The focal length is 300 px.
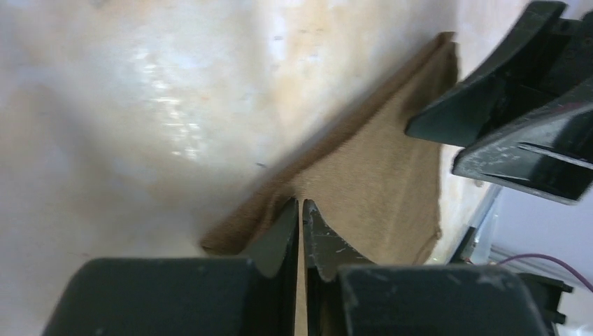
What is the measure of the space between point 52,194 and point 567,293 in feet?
1.864

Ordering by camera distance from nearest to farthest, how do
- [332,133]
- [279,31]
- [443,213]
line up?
[279,31]
[332,133]
[443,213]

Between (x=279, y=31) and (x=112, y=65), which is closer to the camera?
(x=112, y=65)

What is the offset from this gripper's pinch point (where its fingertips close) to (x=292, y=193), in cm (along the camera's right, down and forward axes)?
(-0.5, -0.6, 0.6)

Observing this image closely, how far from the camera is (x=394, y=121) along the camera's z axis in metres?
0.222

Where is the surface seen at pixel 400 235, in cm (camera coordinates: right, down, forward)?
(9.6, 6.5, 29.3)

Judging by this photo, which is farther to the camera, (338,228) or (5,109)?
(338,228)

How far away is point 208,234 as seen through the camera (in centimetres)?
12.9

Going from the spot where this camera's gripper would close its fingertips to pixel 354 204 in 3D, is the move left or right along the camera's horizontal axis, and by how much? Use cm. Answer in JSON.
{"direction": "right", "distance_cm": 3.8}

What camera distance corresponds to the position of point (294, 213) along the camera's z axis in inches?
4.89

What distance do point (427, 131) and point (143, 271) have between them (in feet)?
0.663

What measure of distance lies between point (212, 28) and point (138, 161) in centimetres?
5.3

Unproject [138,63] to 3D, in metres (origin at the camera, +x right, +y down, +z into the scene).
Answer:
(-0.051, -0.032, 0.093)

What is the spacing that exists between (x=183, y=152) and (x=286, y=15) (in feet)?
0.236

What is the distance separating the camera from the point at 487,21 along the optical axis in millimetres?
324

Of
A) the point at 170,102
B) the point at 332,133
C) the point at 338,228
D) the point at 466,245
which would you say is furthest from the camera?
the point at 466,245

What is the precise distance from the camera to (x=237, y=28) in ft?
0.374

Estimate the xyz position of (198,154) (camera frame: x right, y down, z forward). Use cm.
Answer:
(-3.9, -0.5, 11.6)

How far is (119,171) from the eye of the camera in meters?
0.097

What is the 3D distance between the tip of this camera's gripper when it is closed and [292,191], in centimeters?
1.0

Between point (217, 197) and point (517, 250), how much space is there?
2.886 ft

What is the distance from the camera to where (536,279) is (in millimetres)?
421

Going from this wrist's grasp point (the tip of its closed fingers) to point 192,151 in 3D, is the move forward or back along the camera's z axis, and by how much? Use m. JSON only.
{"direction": "back", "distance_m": 0.036}

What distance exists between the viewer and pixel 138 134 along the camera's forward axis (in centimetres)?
9.8

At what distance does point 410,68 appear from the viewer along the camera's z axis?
0.217 m

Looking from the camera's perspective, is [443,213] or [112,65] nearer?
[112,65]

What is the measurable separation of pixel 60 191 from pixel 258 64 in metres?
0.082
